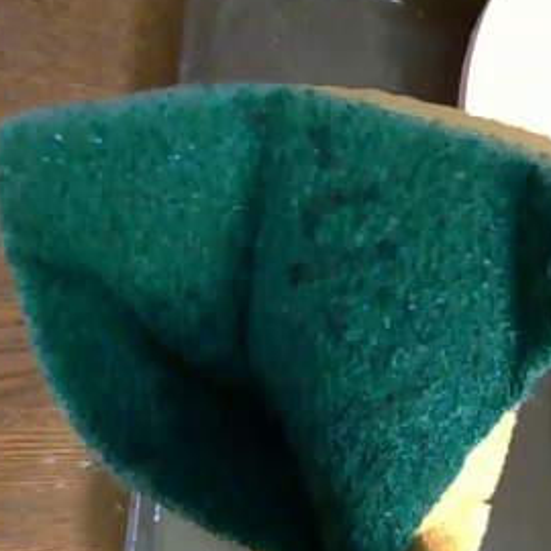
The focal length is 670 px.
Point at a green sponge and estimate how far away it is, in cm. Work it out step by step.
Location: (315, 268)
Endpoints: (99, 102), (497, 418)
Size in the image = √((497 − 99)² + (418 − 102)²) = 508 px
Physical size ≈ 5.8 cm
Distance = focal length × physical size / size in the image = 670 × 5.8 / 508 = 7.6 cm
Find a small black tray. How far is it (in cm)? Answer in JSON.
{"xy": [303, 17], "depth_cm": 27.5}
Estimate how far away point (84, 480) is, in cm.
25.0
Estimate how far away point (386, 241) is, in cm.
7.5
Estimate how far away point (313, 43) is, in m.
0.278
